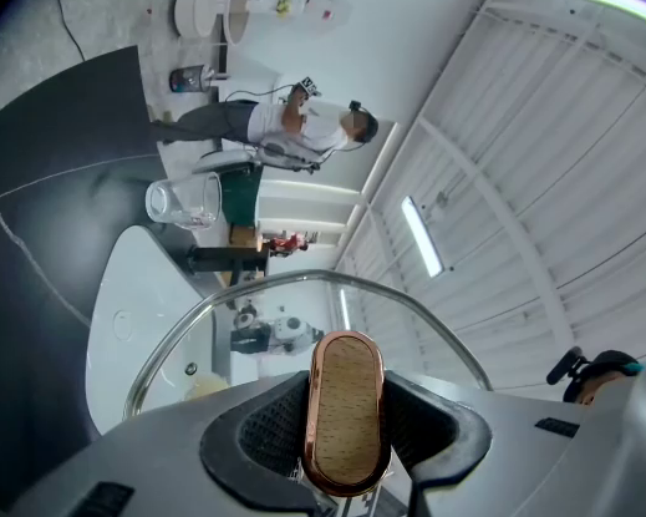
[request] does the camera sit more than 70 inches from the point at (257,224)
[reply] yep
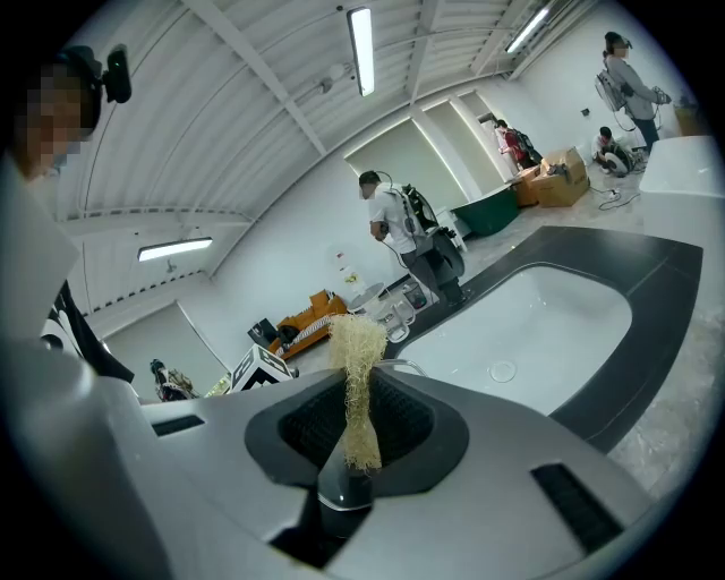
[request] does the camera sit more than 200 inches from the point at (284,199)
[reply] nope
